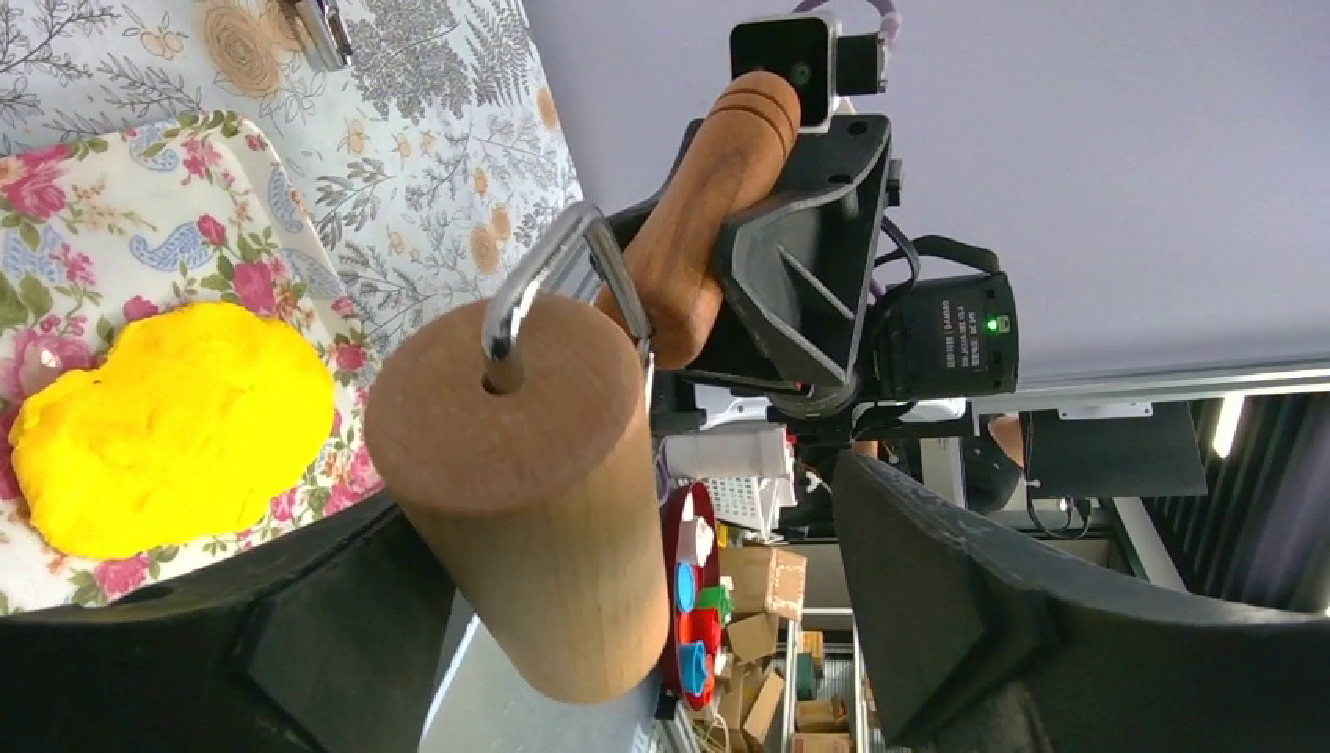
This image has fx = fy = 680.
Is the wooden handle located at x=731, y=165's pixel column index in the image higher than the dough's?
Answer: yes
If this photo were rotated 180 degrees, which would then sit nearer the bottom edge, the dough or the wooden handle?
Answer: the wooden handle
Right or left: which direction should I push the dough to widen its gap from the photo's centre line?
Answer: left
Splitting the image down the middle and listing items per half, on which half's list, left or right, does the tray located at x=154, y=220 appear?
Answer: left
